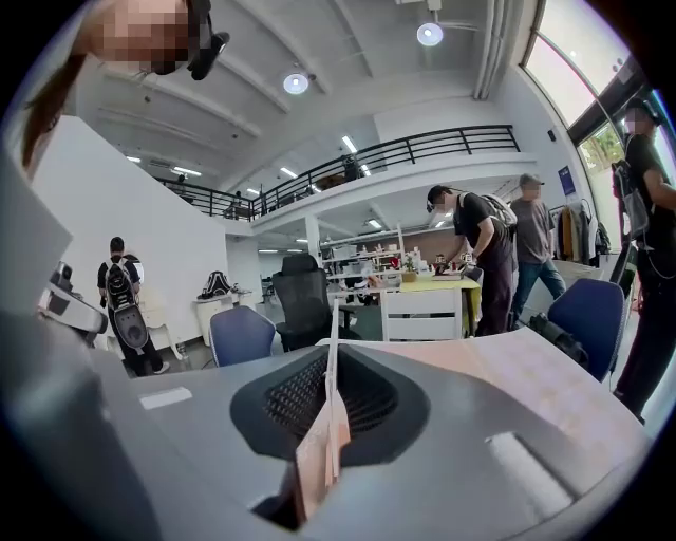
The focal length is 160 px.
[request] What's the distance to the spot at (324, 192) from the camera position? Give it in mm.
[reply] approximately 3519 millimeters
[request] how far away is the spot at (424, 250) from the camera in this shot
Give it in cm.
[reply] approximately 687.0 centimeters
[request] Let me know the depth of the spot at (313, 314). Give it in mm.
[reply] approximately 1385 millimeters
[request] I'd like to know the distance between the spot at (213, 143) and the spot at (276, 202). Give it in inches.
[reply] approximately 132.8 inches
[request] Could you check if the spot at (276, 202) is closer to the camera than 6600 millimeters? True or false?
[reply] true
